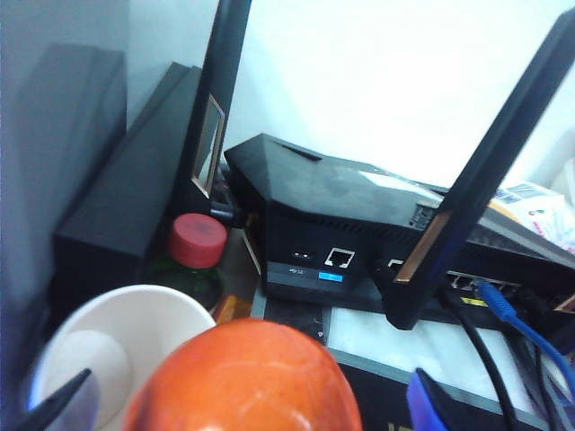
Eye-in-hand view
- Suppose the lens faces north horizontally: is the white cup at (x=100, y=351) more to the east or west of the image centre?
= west
- If the lens is focused on the black router at (x=359, y=225), should I tell the photographer to turn the focus nearer or farther to sharpen the white cup at (x=100, y=351)?
= nearer
- A point further along the ray from the white cup at (x=100, y=351) past the red-capped bottle at (x=199, y=243) lies on which side of the red-capped bottle at (x=199, y=243), right or left?
= right
- If a laser dot intended for the red-capped bottle at (x=199, y=243) fell on the black router at (x=359, y=225), would the dot be off to the left or right of where it should be?
= right
- If the camera's view of one object were obstructed by the other after lining them up, which would be doing the obstructing, the white cup at (x=100, y=351) or the black router at (x=359, y=225)?
= the white cup
